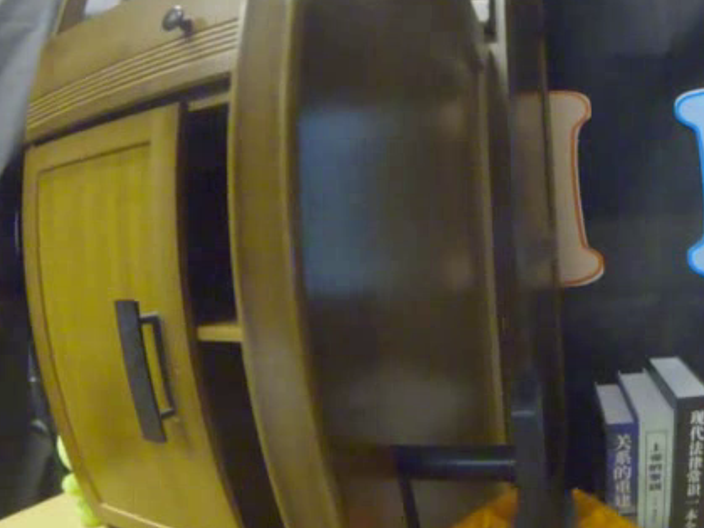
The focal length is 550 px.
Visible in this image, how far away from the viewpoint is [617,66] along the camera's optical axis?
642 mm

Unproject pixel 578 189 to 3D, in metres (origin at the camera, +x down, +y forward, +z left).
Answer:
(-0.119, 0.676, -0.304)

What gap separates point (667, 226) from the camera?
24.65 inches

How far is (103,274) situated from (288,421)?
46.9 cm

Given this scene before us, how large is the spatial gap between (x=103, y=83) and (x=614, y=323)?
0.718 m

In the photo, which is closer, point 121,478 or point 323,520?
point 323,520

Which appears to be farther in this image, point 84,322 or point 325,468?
point 84,322

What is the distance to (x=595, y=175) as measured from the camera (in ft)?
2.184

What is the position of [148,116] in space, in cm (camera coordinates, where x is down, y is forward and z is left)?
(-15.0, 46.9, 20.1)

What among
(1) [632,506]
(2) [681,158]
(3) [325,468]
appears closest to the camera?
(3) [325,468]

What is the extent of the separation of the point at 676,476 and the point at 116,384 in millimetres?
577

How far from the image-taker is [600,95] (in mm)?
655

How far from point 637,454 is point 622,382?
0.123 meters

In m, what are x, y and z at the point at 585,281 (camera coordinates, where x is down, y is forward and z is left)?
(0.027, 0.680, -0.316)

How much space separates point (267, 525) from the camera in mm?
517

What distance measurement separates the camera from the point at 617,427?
1.464 ft

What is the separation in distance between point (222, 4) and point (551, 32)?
0.489 m

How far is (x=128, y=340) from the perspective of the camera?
0.452 meters

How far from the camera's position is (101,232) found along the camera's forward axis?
509 millimetres

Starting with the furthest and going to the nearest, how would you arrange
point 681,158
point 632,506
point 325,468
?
1. point 681,158
2. point 632,506
3. point 325,468

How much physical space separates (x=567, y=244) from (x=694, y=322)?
0.220m

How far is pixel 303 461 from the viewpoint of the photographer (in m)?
0.112

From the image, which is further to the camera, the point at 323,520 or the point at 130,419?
the point at 130,419
